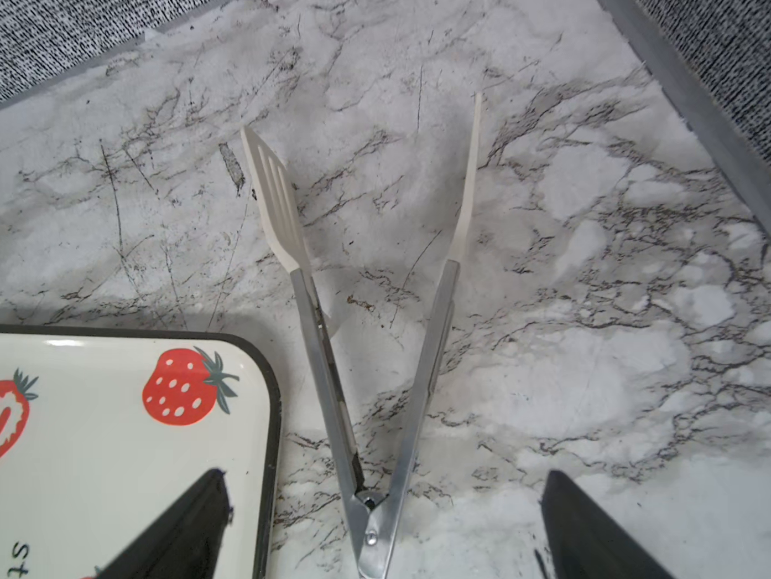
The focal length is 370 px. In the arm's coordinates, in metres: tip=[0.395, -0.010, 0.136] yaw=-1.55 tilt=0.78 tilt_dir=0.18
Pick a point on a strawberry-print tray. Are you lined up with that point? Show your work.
Strawberry-print tray: pixel (58, 429)
Going straight down, the gripper lands at: (415, 443)
Offset right in the picture ≈ -0.232 m
Offset up in the picture ≈ 0.006 m
Picture right, in the arm's axes = (cos(yaw), sin(yaw)) = (cos(-1.55), sin(-1.55)) = (0.021, -1.000)
Picture up, in the arm's axes = (-sin(yaw), cos(yaw)) = (1.000, 0.021)
Move = offset right × picture right + offset up × picture up = -0.232 × (0.021, -1.000) + 0.006 × (1.000, 0.021) = (0.001, 0.232) m
Target = tip + move = (0.395, -0.010) + (0.001, 0.232) = (0.396, 0.222) m
Distance to move = √(0.001² + 0.232²) = 0.232 m
Lined up (within 0.02 m)? 0.232 ≥ 0.02, so no
